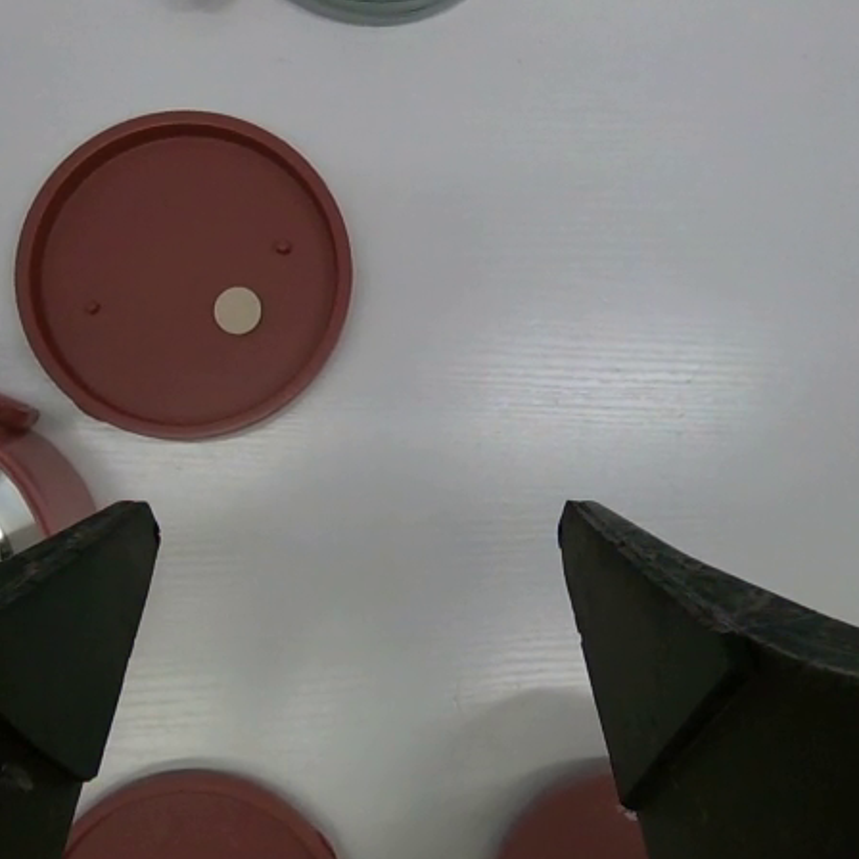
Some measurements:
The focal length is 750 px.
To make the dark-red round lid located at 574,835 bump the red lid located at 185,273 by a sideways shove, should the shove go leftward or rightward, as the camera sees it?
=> Leftward.
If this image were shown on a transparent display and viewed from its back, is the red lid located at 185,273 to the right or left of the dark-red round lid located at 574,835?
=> Right.
